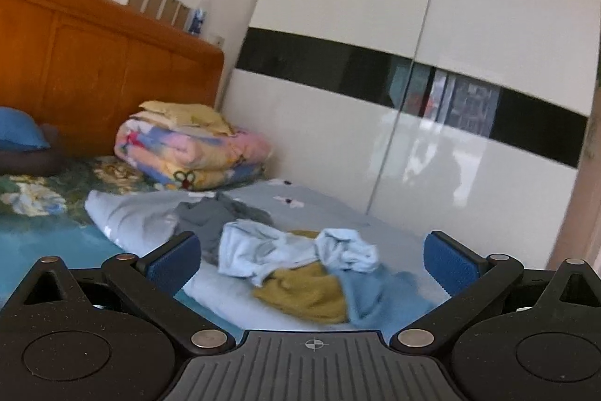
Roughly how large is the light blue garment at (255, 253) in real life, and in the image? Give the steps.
Actual span ≈ 16.3 cm
Edge pixels: (220, 242), (299, 267)
Span in the image = √((299 - 220)² + (267 - 242)²) = 83 px
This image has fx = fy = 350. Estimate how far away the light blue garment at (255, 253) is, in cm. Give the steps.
Depth = focal length · actual span / span in the image = 350 · 16.3 / 83 = 68.7 cm
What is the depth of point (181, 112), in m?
1.294
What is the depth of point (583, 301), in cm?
6.3
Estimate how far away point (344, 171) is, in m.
1.875
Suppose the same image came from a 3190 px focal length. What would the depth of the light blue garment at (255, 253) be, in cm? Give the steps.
Depth = focal length · actual span / span in the image = 3190 · 16.3 / 83 = 626.5 cm
